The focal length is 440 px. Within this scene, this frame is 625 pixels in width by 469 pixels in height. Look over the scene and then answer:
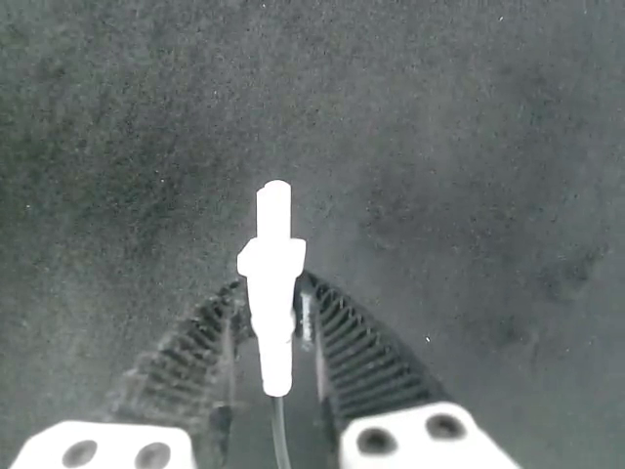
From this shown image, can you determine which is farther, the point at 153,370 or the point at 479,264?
the point at 479,264

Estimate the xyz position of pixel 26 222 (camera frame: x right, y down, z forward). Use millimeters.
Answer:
(-120, -2, 190)

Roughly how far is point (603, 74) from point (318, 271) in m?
0.18

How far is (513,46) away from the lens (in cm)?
21.6

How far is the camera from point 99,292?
7.87 inches

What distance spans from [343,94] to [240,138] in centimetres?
5.2

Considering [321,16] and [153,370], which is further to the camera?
[321,16]

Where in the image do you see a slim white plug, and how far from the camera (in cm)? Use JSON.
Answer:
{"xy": [274, 225], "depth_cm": 12.2}

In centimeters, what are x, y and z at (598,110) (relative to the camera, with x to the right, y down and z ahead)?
(15.0, -6.0, 22.9)

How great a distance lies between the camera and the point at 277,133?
203 millimetres

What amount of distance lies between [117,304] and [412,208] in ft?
0.48

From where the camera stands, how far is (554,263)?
0.24 metres

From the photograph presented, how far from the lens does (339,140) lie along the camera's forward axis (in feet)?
0.68

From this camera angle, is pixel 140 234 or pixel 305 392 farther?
pixel 305 392

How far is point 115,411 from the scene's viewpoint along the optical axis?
80 mm

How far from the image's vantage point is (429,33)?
0.21 meters

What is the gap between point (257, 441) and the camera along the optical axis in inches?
8.83

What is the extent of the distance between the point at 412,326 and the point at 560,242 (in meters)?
0.09
